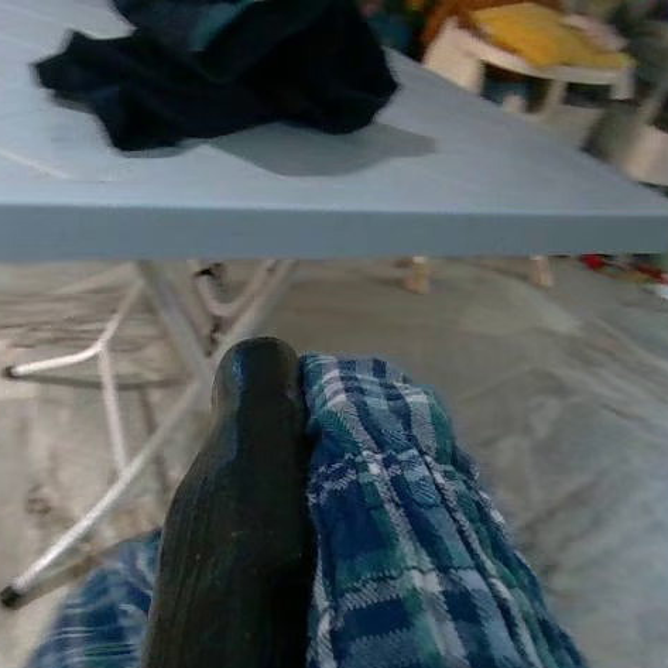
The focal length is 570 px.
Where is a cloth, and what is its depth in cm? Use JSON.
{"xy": [208, 69], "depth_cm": 41.4}
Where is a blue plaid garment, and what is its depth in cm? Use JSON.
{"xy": [377, 466], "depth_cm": 6.5}
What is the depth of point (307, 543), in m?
0.06
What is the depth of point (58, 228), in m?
0.36
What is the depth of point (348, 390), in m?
0.08
